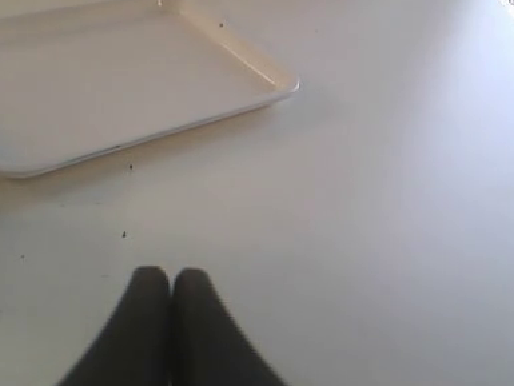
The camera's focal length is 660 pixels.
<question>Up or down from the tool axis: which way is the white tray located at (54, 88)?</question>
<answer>down</answer>
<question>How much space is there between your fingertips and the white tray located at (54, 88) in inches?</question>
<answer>14.1 in</answer>
